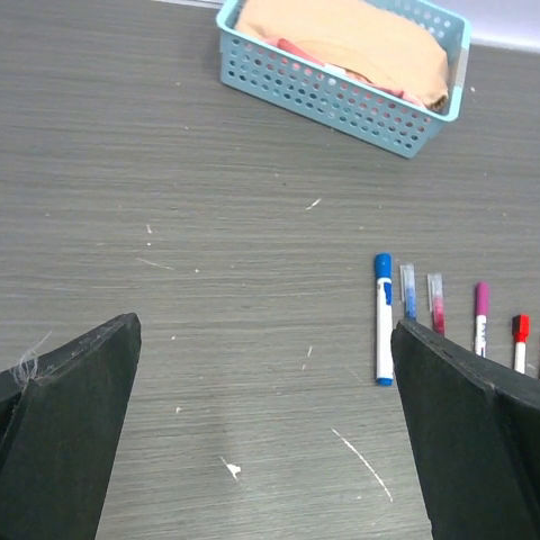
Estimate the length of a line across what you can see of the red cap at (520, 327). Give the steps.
Actual size ≈ 3.1 cm
Opposite edges: (520, 314), (520, 342)
Apparent size = 342 - 314 = 28 px
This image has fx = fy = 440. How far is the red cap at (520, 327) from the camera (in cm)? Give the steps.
Distance = focal length · actual size / apparent size = 440 · 3.1 / 28 = 48.7 cm
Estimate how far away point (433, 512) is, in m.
0.11
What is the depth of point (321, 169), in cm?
53.3
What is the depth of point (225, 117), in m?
0.54
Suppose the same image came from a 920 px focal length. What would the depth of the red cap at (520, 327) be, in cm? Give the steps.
Distance = focal length · actual size / apparent size = 920 · 3.1 / 28 = 101.9 cm
